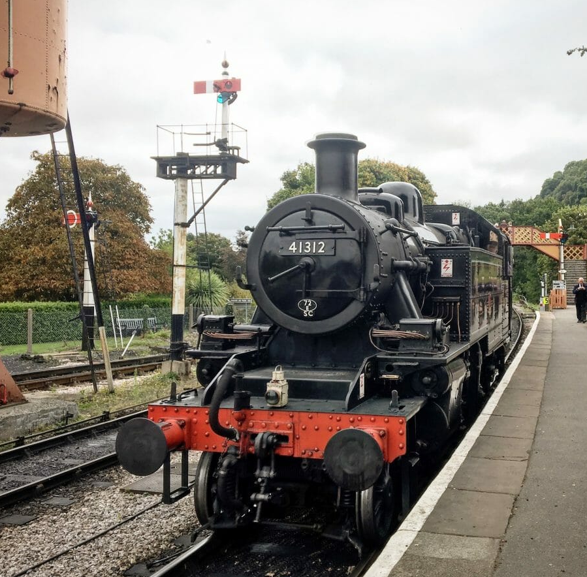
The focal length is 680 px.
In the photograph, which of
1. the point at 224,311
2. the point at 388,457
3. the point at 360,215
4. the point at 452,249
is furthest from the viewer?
the point at 224,311

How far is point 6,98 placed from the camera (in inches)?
368

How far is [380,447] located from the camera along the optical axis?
502cm

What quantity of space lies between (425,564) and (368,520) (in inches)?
33.7

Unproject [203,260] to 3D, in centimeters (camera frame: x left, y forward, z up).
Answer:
(477, 3612, 151)

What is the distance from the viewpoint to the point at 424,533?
490 cm

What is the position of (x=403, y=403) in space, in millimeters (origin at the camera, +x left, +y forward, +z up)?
(-925, 5761, -965)

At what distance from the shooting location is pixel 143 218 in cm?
3344

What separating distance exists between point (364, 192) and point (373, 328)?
7.08 ft

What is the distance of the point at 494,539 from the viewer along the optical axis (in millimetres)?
4775

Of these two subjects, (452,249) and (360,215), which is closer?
(360,215)

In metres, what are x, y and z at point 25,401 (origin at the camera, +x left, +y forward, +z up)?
(4.09, 10.47, -1.71)

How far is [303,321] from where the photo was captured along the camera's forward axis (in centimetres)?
641

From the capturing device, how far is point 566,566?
4.31 meters

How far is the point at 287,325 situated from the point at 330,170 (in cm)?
166

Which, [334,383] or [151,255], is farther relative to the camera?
[151,255]

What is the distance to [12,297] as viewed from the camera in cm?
2831

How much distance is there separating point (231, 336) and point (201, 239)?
42.9 m

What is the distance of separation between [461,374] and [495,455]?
0.94 m

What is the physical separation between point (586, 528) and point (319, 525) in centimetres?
209

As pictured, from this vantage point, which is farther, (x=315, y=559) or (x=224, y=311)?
(x=224, y=311)

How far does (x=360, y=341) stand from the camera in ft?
21.2

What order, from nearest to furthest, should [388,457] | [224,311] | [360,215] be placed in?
[388,457] < [360,215] < [224,311]
